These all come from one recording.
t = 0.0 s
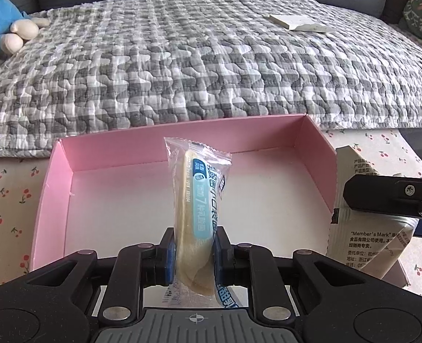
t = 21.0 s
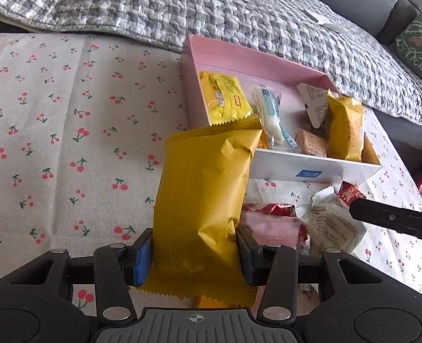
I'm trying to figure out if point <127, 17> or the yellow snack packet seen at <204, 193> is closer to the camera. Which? Pretty sure it's the yellow snack packet seen at <204, 193>.
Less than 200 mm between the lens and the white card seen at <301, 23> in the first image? no
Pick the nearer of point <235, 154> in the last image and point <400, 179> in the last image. Point <235, 154> in the last image, it seems.
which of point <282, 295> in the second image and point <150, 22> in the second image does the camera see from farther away Looks like point <150, 22> in the second image.
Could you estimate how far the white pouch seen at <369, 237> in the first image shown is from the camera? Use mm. Approximately 119 mm.
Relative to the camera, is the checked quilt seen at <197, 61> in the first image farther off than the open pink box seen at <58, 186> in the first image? yes
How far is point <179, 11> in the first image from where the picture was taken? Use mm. The depth is 461 mm.
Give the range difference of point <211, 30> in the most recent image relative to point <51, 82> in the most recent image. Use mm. by 121 mm
